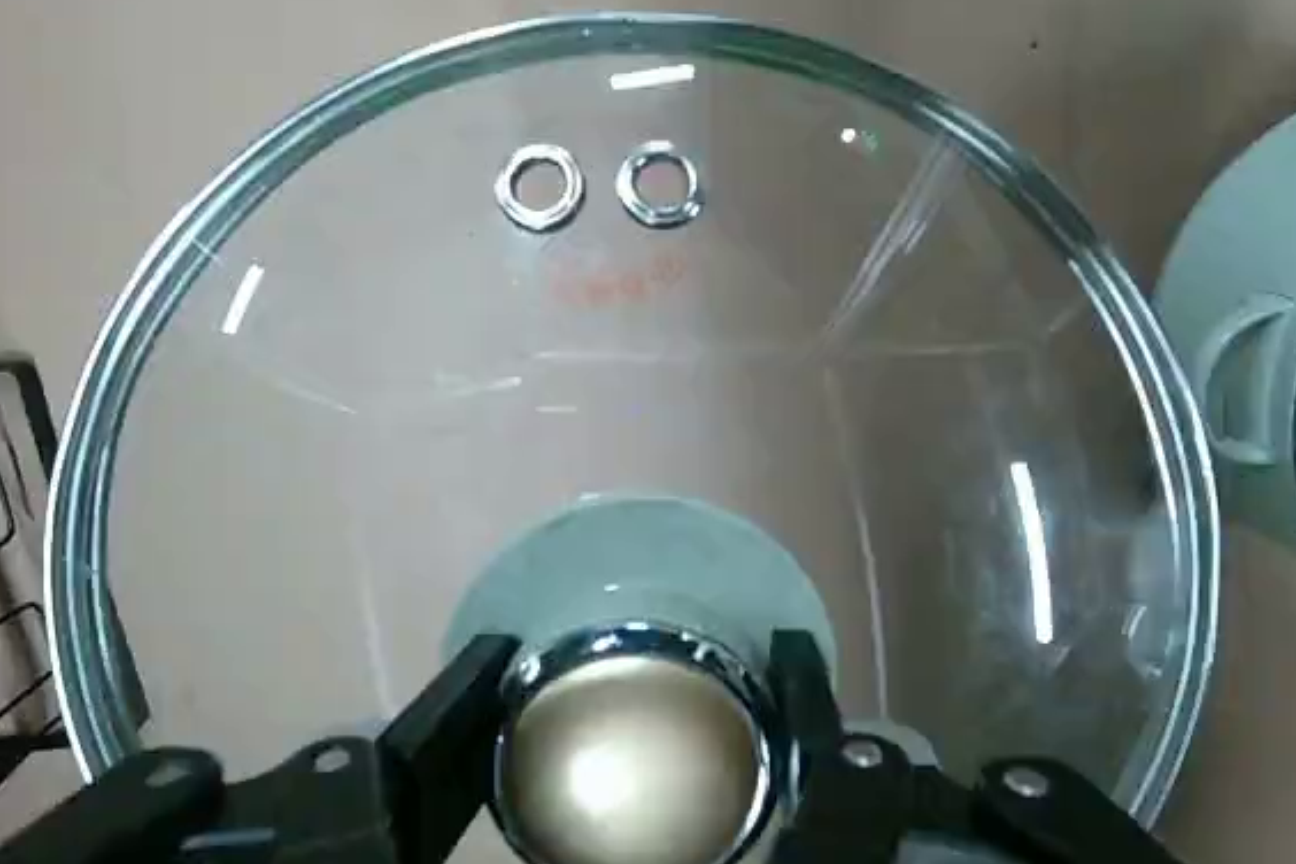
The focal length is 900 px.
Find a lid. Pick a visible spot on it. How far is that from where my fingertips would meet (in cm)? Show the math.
Where the fingertips would meet: at (643, 669), depth ≈ 15.6 cm
Lid: at (699, 286), depth ≈ 21.6 cm
Forward = object depth - fingertip depth = 21.6 - 15.6 = 6.0 cm
Right of the fingertips ≈ 1.0 cm
Down from the fingertips ≈ -7.3 cm
Straight-line distance = √(forward² + right² + down²) = √(6.0² + 1.0² + (-7.3)²) = 9.5 cm
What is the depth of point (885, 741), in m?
0.107
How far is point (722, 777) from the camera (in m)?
0.128
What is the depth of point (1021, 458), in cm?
20.7
